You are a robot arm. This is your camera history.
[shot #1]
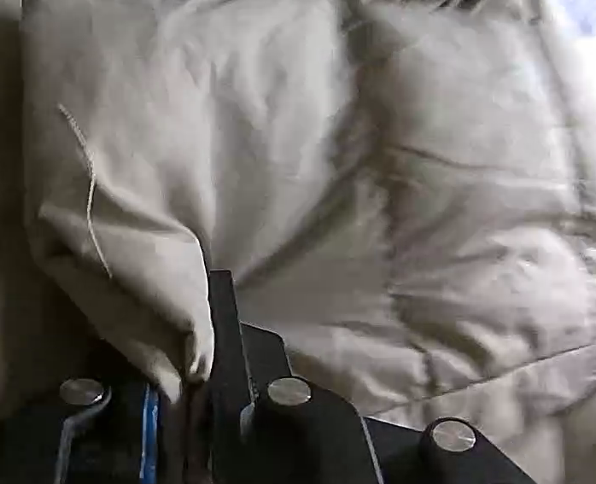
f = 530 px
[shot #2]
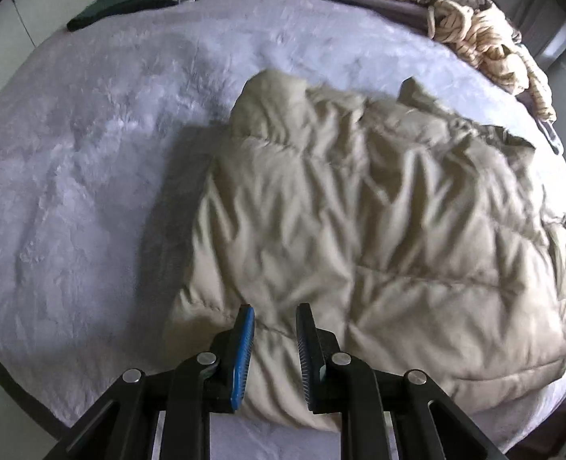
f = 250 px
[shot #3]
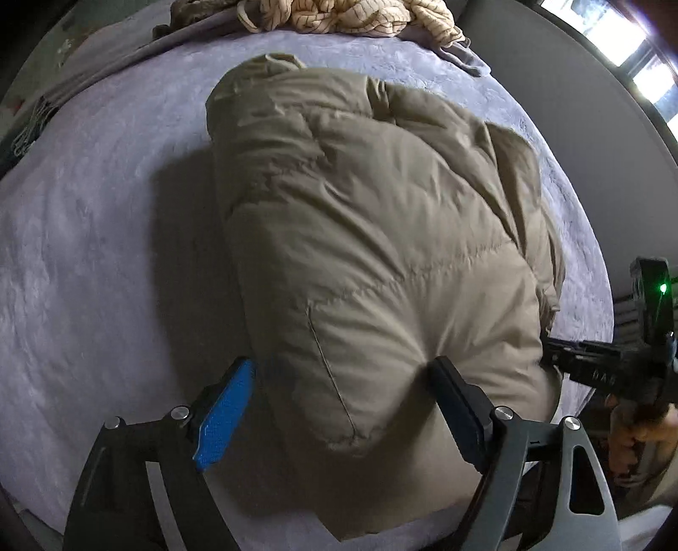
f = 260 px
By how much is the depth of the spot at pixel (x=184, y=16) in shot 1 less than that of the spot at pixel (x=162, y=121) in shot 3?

13.3 centimetres

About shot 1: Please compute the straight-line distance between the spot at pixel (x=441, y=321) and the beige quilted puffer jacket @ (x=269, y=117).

7.3 centimetres

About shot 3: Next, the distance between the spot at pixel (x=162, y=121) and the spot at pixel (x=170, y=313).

28.1 centimetres

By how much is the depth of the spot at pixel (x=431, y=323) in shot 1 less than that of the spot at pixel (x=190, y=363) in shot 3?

4.5 centimetres

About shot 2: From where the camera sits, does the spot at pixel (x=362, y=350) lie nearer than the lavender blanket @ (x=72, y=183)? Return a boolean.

true

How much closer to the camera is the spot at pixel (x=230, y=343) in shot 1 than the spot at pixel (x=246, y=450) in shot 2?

4.8 centimetres

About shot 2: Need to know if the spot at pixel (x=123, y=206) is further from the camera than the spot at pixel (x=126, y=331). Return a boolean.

true

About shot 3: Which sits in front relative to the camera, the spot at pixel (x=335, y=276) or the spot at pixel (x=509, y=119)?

the spot at pixel (x=335, y=276)

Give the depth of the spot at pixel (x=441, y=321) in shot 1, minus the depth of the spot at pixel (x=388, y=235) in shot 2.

-3.7 centimetres

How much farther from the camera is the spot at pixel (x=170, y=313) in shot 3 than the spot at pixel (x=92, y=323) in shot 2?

3.5 centimetres

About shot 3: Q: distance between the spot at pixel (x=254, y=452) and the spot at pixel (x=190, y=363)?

9.1 centimetres

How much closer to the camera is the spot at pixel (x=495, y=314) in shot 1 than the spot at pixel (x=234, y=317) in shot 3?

5.1 centimetres

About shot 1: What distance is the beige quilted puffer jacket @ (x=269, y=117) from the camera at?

12.5 centimetres

